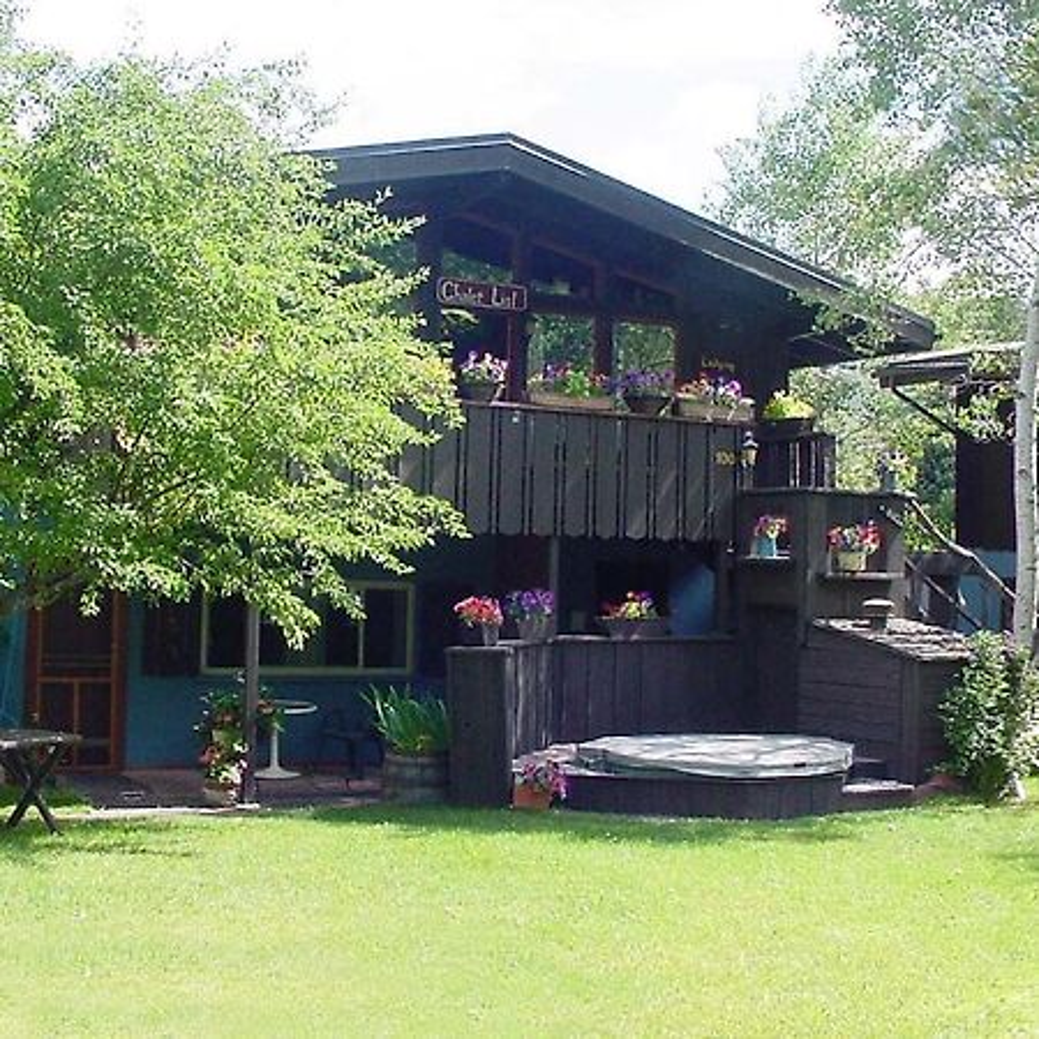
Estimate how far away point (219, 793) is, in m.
11.61
